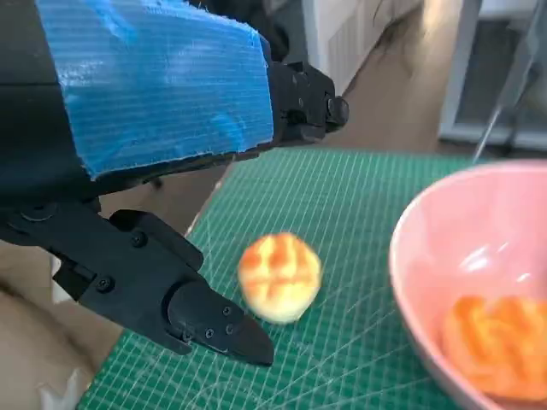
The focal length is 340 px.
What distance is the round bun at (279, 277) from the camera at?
28.5 cm
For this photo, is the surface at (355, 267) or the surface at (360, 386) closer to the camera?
The surface at (360, 386)
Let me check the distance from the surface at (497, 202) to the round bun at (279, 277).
18.8 cm
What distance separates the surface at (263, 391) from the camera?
26.2 cm
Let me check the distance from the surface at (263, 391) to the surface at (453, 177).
22.4 cm
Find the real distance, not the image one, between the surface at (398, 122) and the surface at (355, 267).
152.3 cm
